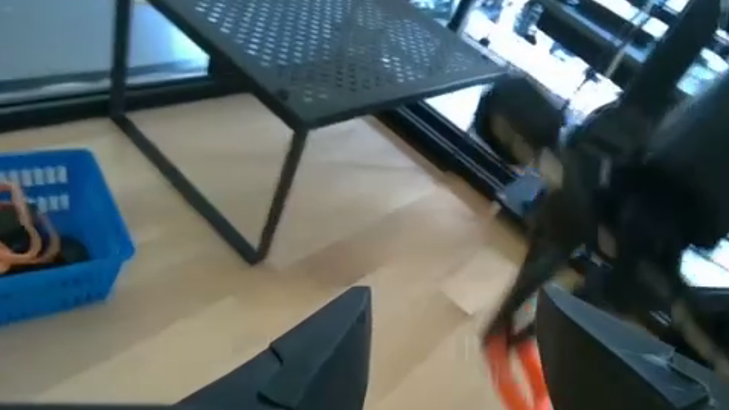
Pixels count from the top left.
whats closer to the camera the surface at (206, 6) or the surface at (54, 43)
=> surface at (206, 6)
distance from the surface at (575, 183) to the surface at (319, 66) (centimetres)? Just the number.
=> 25.1
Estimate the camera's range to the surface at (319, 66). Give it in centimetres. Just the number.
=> 40.6
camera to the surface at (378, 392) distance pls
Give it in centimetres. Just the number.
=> 37.6
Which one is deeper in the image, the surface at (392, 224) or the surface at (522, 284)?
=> surface at (392, 224)
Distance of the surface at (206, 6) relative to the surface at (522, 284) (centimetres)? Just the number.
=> 33.7
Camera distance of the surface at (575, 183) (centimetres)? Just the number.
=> 21.8
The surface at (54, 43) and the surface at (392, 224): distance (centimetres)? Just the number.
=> 203.4
